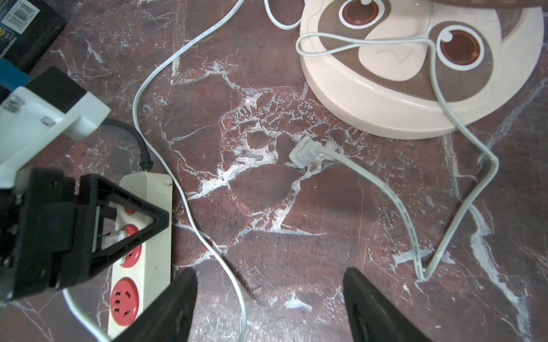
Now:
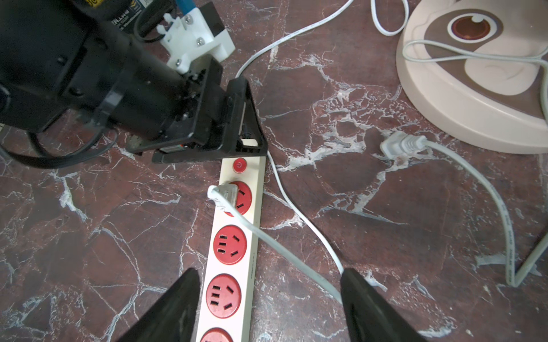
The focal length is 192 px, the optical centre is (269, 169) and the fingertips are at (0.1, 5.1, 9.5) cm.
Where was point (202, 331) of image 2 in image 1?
out of view
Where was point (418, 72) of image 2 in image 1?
[316, 68]
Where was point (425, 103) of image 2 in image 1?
[328, 100]
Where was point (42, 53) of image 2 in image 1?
out of view
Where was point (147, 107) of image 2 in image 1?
out of view
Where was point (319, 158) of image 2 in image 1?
[232, 177]
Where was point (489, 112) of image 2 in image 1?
[387, 101]
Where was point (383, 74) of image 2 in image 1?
[288, 72]
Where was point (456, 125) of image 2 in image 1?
[359, 120]
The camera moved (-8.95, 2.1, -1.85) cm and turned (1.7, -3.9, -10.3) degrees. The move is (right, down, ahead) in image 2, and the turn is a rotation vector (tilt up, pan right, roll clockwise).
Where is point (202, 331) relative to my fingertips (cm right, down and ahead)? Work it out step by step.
In image 1: out of view, so can't triangulate
Depth by eye ≈ 18.7 cm
Right of the camera ≈ -6.5 cm
Down from the camera ≈ 14.7 cm
From the fingertips = (right, down, depth) − fingertips = (-6.5, 14.7, 18.7) − (0.1, 5.1, 9.5) = (-6.6, 9.6, 9.2) cm
If I closed now, would that point be between the fingertips? no
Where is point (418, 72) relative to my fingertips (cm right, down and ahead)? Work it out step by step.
In image 1: (316, 68)
Lens distortion: small
Without the rotation = (316, 68) rotated by (-1.7, 3.9, 10.3) degrees = (346, 84)
Parallax in x = 346 − 418 = -72 px
Pixels from centre = 346 − 269 = 77 px
Depth = (focal length × move right − pixels from centre × move ahead) ÷ parallax = (192 × (-8.95) − 77 × (-1.85)) ÷ (-72) = (-1718.4 − (-142.45)) ÷ (-72) = -1575.95 ÷ (-72) = 21.9 cm
Right of the camera ≈ 17.0 cm
Down from the camera ≈ -10.3 cm
From the fingertips = (right, down, depth) − fingertips = (17.0, -10.3, 21.9) − (0.1, 5.1, 9.5) = (16.9, -15.4, 12.4) cm
If I closed now, would that point be between the fingertips? no
